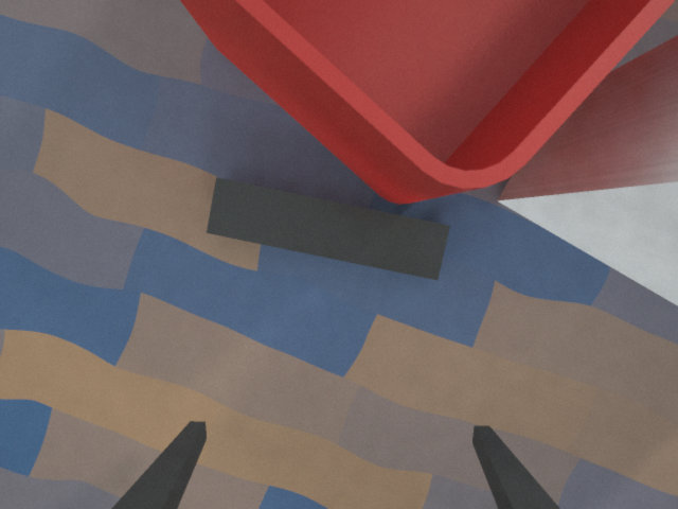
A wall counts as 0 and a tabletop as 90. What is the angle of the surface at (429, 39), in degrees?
90 degrees
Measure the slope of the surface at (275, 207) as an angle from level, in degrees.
0 degrees
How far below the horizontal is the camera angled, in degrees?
85 degrees
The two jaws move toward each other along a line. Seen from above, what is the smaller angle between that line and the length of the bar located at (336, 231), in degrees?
11 degrees
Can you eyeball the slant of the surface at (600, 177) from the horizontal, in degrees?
90 degrees
